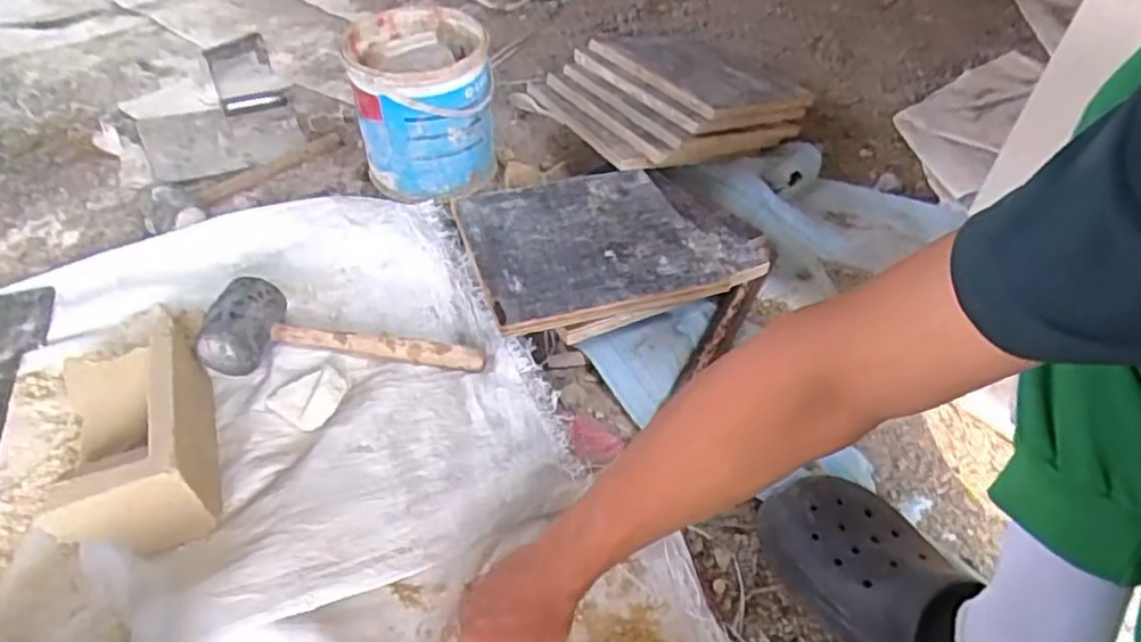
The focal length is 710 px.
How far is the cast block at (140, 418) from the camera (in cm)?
63.5
